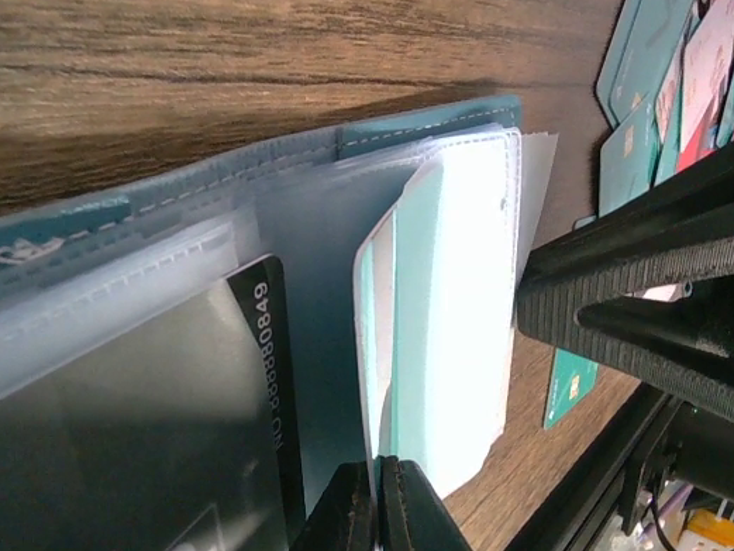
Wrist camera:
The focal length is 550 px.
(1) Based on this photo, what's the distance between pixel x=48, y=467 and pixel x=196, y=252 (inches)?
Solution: 1.3
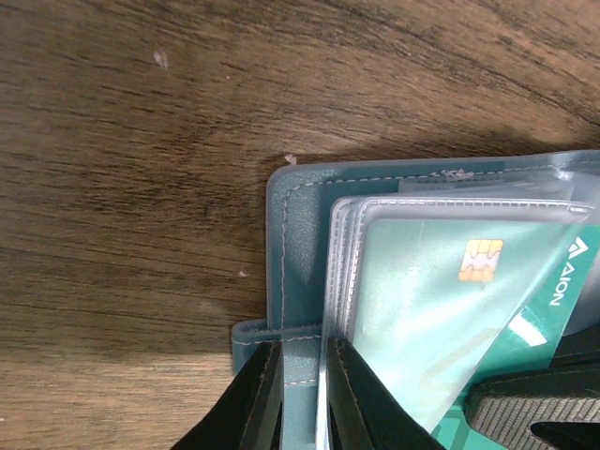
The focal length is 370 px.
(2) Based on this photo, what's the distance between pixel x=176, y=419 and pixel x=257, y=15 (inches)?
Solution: 4.1
